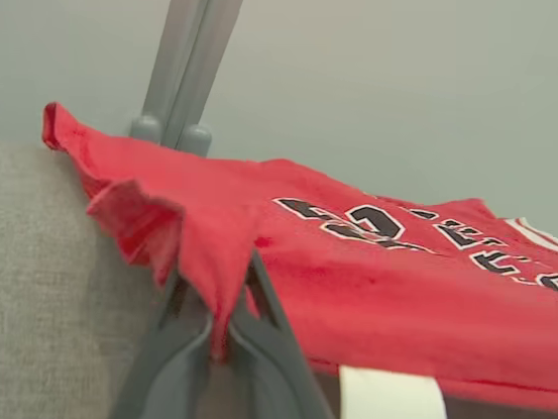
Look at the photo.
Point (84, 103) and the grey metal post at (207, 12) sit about 178 mm from each other.
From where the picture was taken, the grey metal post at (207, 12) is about 559 mm away.
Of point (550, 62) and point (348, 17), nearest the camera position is point (348, 17).
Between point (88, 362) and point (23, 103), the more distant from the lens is point (23, 103).
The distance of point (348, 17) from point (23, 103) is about 398 mm.
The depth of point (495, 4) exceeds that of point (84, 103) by 98 mm.
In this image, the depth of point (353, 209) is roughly 318 mm.
